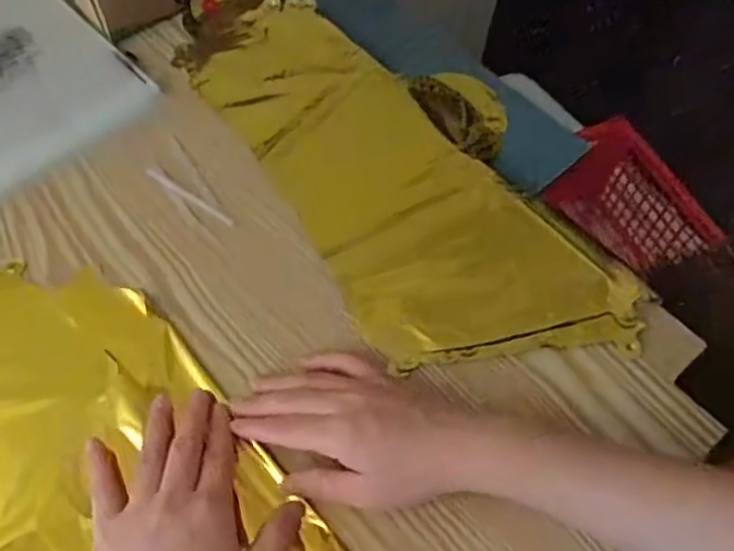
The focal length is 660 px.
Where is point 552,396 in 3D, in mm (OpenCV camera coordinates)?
(120, 78, 425)

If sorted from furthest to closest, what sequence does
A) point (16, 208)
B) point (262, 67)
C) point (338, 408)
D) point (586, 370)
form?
point (262, 67) → point (16, 208) → point (586, 370) → point (338, 408)

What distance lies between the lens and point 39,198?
1.627 feet

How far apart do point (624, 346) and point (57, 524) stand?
36.9 centimetres

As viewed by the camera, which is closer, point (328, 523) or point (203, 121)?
point (328, 523)

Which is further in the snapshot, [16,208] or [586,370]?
[16,208]

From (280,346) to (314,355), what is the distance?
0.95 inches

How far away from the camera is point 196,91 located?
0.552 metres

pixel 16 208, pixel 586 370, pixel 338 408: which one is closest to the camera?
pixel 338 408

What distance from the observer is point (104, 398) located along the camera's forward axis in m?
0.411

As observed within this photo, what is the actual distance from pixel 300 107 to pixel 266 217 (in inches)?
4.56

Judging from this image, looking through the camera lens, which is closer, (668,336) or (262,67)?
(668,336)

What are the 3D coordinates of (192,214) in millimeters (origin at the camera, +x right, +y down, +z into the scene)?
(-129, -45, 490)

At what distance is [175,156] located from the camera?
1.700 feet

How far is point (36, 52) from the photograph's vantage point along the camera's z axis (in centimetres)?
56.5

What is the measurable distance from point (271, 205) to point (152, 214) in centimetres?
8.7

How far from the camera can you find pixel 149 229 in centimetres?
48.2

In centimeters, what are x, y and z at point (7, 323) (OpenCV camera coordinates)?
(-24.0, 3.2, 43.9)

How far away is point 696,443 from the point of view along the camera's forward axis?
40.7 centimetres

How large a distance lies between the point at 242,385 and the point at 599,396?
23.0 cm

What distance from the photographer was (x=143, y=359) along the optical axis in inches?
16.66

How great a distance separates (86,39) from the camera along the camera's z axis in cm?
56.6

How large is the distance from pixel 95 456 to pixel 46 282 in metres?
0.141
